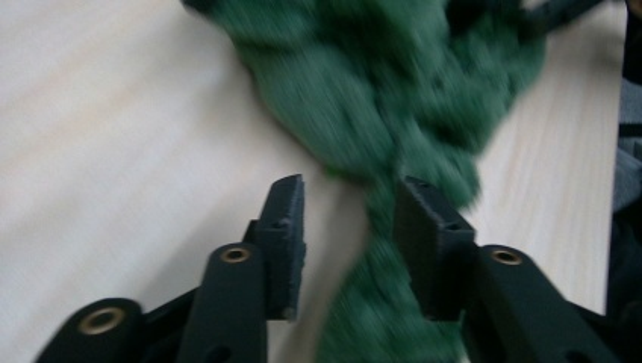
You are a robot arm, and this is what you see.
Q: I need to know if the green fleece at (379,114) is closer than 6.2 centimeters to the camera. Write 1 for yes and 0 for no.
A: 0
Q: Give me the range from the camera to the point at (147,297). Use cm. Roughly is fine.
A: about 12 centimeters
Q: What's the range from the camera to the point at (320,259) in cm? Roughly is fine.
A: about 14 centimeters
Q: Give me the range from the camera to the point at (243,173). Use cm. Roughly is fine.
A: about 15 centimeters
Q: Compute the depth of the point at (350,17) in camera coordinates. Use cm. Roughly is fine.
A: about 14 centimeters
Q: Distance of the point at (308,73) from the lens in cm? Roughly is fine.
A: about 14 centimeters
Q: Is the point at (282,347) out past 20 centimeters from the camera? Write 1 for yes and 0 for no.
A: 0
Q: Estimate how far the point at (308,73) lies from the green fleece at (379,114) in the physical scene. Use cm. Roughly is fine.
A: about 4 centimeters
